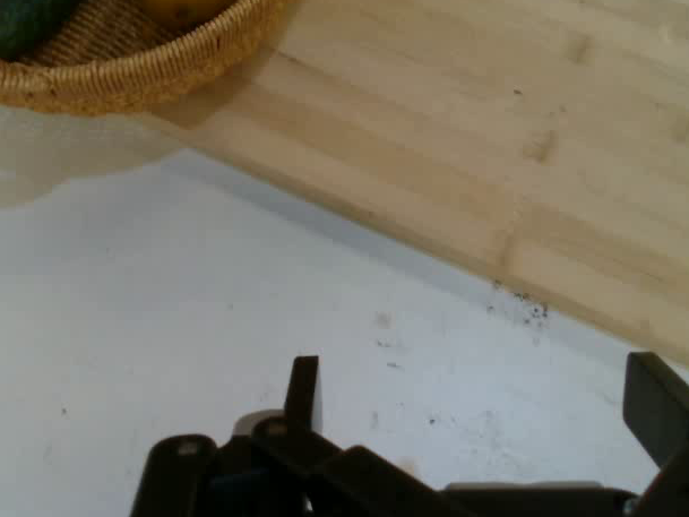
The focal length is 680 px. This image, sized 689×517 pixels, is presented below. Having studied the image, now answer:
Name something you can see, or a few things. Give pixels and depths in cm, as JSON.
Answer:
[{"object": "basket", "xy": [128, 75], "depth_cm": 32.6}, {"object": "board", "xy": [522, 155], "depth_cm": 41.0}]

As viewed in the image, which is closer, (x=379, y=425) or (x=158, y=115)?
(x=379, y=425)

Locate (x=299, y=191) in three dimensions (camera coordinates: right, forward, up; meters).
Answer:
(-0.027, 0.406, 0.040)

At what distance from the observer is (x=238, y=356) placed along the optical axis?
0.374 metres

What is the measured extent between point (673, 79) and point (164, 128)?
1.028 ft

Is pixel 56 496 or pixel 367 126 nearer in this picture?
pixel 56 496

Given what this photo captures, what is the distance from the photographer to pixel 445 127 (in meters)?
0.417

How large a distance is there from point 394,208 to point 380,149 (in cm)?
3.9

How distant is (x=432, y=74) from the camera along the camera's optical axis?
0.429 m

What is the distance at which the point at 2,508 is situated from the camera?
34.8 centimetres

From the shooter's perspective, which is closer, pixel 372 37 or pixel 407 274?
pixel 407 274

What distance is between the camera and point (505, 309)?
383mm

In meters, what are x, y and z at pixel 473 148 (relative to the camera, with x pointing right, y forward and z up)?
(0.077, 0.412, 0.066)

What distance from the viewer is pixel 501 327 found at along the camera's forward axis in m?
0.379

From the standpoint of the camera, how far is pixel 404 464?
35.5 centimetres

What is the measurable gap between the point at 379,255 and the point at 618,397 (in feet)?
0.486

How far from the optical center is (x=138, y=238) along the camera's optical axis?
398 millimetres

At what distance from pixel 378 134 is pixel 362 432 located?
17.7 centimetres
